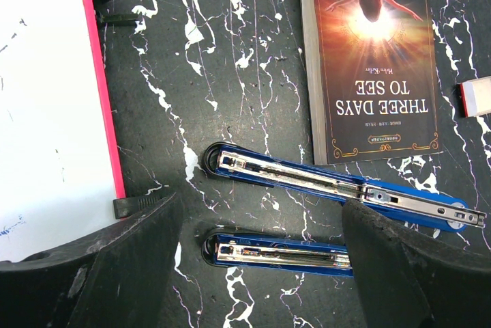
Where is the book at <369, 44> left-right relative to the gripper fingers, and how far? Tell me briefly.
=> 10.2 cm to the right, roughly.
The whiteboard at <48, 186> — left of the gripper or not?
=> Yep
Tool tip moves 8.1 cm along its heading. Still short of the book at <369, 44> afterwards?
=> Yep
